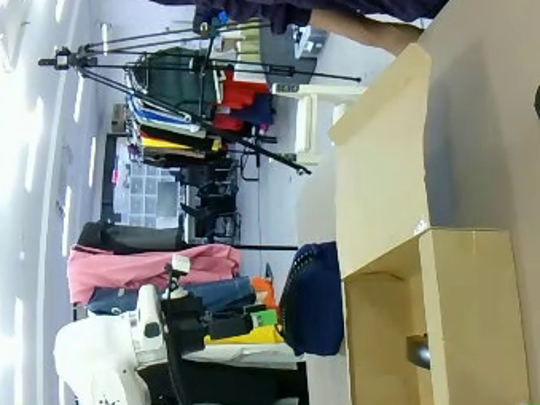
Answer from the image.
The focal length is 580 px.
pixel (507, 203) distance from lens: 50 centimeters
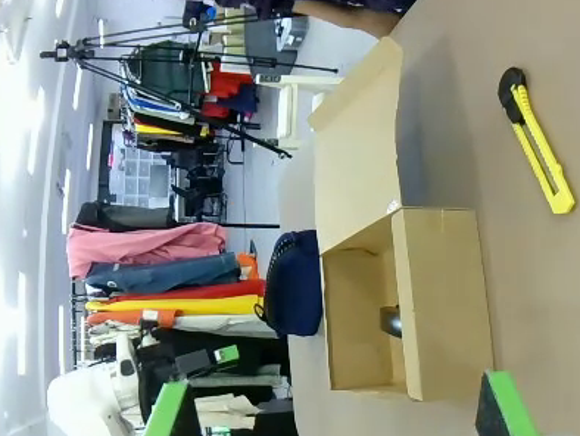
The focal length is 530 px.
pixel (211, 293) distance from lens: 217 centimeters
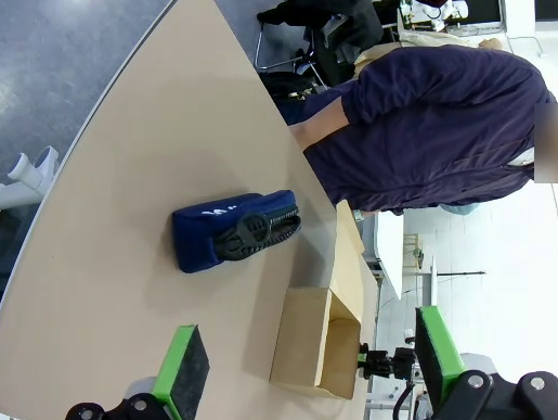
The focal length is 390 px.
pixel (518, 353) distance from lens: 353 centimeters
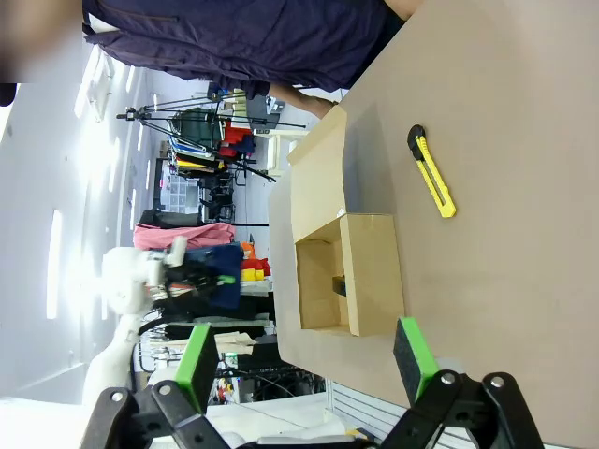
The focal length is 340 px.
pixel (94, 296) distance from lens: 420 centimeters
